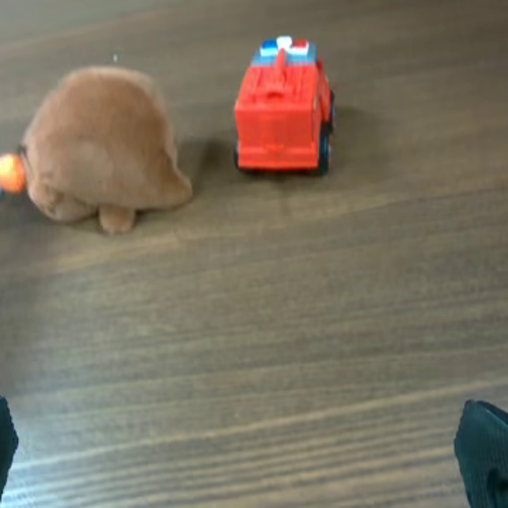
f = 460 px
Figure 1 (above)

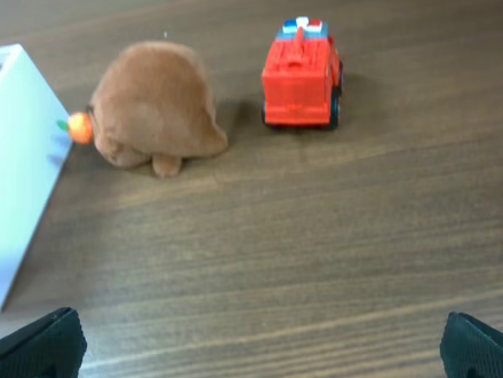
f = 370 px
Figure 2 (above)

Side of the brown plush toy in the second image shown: left.
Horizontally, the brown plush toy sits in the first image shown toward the left.
